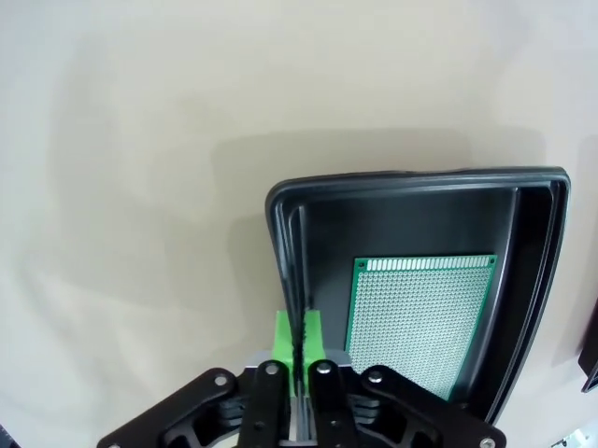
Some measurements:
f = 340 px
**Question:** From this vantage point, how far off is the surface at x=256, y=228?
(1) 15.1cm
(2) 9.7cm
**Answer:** 1

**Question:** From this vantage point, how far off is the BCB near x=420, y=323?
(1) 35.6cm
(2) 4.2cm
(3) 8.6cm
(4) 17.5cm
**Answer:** 4

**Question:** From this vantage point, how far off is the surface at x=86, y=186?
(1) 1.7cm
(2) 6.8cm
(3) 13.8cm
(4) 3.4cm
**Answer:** 3

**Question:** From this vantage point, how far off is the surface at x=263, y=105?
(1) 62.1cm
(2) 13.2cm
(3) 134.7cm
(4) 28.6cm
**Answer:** 2

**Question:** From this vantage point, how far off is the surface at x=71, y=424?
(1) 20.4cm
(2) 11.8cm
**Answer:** 1

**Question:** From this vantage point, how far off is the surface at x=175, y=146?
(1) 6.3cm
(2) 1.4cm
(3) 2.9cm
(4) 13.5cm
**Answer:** 4

